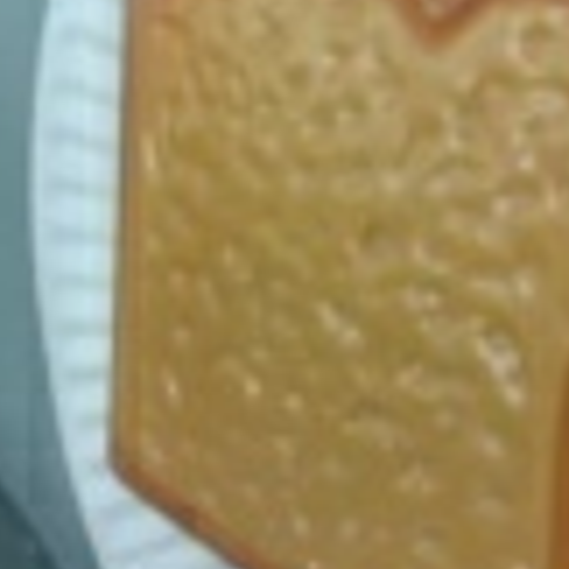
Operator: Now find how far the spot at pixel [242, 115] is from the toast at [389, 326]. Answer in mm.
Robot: About 32 mm.
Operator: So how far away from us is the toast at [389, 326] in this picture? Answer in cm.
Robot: About 11.5 cm.
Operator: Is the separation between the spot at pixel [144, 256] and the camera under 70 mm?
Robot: No.
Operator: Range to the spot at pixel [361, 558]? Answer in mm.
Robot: About 122 mm.
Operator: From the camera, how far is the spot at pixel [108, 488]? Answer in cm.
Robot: About 20.1 cm.
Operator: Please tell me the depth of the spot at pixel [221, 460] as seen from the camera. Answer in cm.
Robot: About 13.8 cm.
